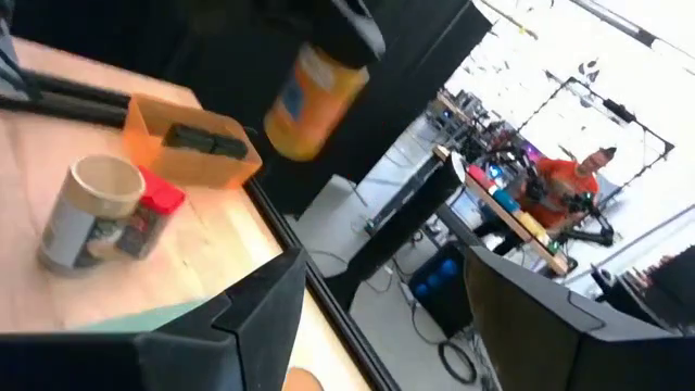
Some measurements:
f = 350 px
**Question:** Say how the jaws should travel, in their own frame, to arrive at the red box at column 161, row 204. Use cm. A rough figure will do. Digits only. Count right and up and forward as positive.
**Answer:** (-21, -8, 24)

